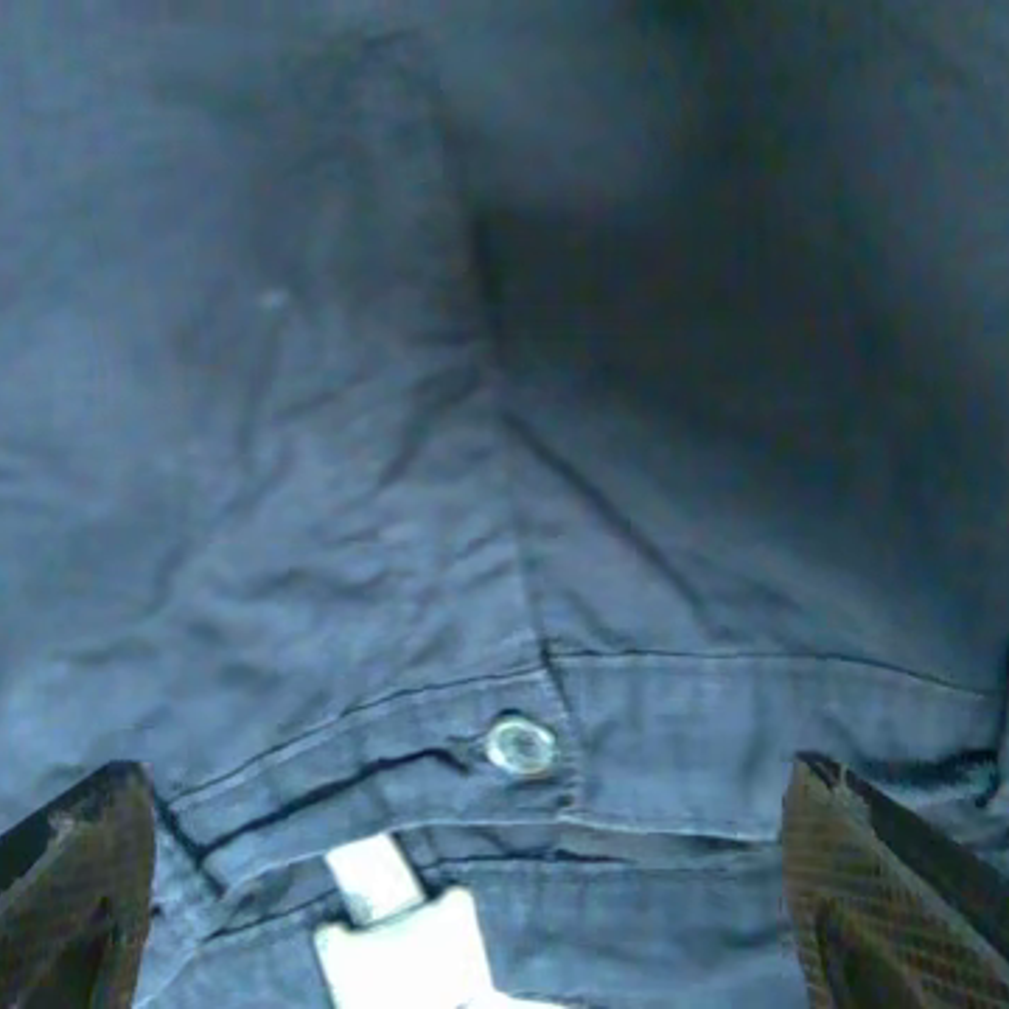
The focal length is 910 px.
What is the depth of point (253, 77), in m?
0.227
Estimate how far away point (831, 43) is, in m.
0.229
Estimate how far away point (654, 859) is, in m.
0.230
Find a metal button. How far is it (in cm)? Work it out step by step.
Pixel: (525, 744)
Opposite edges: (489, 731), (555, 764)
Apparent size = √((555 − 489)² + (764 − 731)²) = 74 px
Actual size ≈ 1.8 cm
Depth = focal length × actual size ÷ apparent size = 910 × 1.8 ÷ 74 = 22.1 cm
